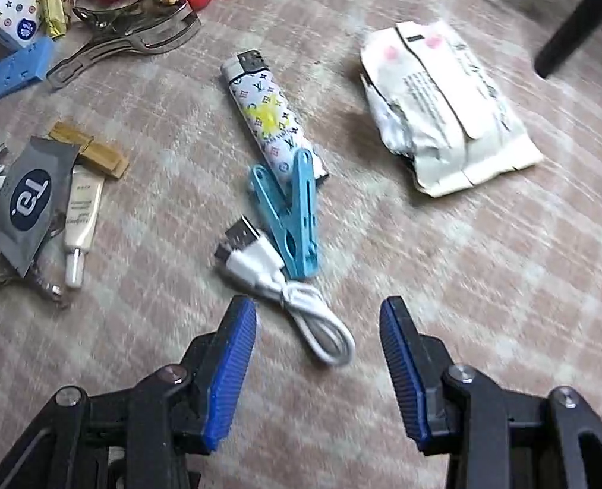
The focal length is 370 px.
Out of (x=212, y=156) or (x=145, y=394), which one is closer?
(x=145, y=394)

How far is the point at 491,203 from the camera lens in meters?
0.174

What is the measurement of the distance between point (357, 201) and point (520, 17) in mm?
183

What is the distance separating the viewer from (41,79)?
0.650ft

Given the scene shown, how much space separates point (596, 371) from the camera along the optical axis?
15.7 cm

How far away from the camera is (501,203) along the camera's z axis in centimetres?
17.3

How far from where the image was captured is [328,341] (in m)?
0.170

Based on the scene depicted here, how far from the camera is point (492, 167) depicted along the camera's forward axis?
0.172m

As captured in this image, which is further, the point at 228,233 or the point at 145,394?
the point at 228,233

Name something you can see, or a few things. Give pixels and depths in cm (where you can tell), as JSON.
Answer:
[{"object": "white wipes pack", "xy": [441, 110], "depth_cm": 16.4}, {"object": "light-blue clothes peg", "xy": [289, 211], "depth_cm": 17.2}, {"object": "short white USB cable", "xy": [286, 289]}, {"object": "patterned lighter", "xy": [270, 116], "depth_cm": 17.5}]

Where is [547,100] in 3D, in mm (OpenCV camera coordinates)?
(153, -86, 178)

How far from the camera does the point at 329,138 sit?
7.18 inches

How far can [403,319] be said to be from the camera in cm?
10.3

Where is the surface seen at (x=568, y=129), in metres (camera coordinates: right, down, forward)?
(0.166, -0.067, 0.175)

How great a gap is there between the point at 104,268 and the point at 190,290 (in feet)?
0.177

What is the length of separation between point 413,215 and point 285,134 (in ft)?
0.245

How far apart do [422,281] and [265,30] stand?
0.169 meters
